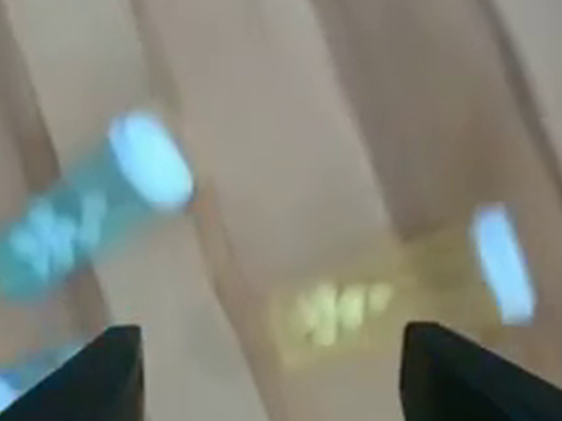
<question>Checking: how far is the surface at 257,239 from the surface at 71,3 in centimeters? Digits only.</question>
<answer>9.0</answer>
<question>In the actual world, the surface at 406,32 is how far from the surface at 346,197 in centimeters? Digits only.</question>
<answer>4.6</answer>
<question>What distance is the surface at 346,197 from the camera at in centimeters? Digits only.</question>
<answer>23.1</answer>
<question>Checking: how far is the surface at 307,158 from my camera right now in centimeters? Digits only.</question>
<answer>23.3</answer>
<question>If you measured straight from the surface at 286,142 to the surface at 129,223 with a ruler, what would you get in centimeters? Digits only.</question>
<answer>5.0</answer>
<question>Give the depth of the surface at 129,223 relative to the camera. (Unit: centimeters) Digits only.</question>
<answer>23.8</answer>
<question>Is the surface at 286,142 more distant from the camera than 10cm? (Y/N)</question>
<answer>Y</answer>
